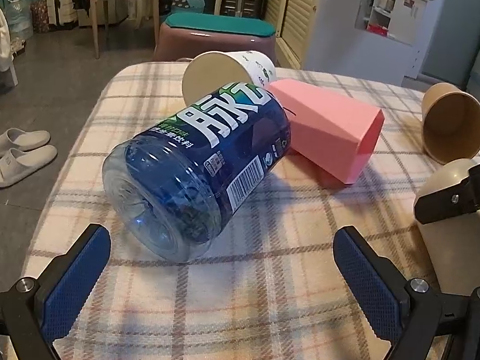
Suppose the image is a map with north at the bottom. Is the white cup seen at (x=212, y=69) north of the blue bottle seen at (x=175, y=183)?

no

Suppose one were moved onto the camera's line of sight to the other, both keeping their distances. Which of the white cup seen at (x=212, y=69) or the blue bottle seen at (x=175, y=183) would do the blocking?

the blue bottle

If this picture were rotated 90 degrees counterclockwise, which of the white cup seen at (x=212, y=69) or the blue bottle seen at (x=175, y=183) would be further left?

the white cup

